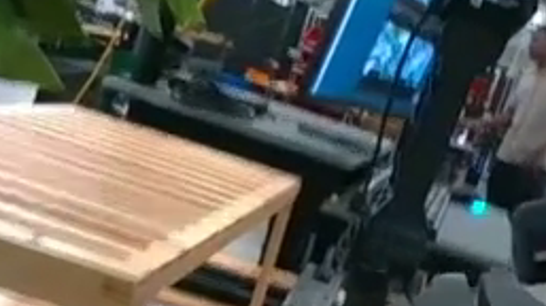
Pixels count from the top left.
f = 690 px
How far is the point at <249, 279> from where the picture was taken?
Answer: 0.827 m
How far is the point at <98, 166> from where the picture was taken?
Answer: 0.527 m
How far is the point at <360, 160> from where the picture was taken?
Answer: 1.212 m
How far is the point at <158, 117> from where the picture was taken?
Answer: 1.208 m
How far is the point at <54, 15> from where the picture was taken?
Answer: 0.209 m
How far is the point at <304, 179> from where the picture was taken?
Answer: 1.153 m
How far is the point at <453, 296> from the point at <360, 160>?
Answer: 1.128 m
